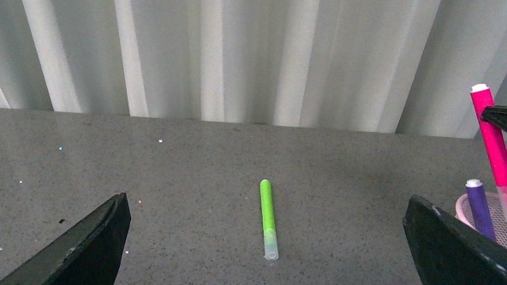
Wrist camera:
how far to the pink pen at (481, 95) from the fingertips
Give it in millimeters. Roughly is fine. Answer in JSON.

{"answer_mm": 316}

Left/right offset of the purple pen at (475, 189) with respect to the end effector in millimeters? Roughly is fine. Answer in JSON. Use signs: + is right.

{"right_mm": 249}

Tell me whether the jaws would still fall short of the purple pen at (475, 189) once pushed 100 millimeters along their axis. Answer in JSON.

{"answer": true}

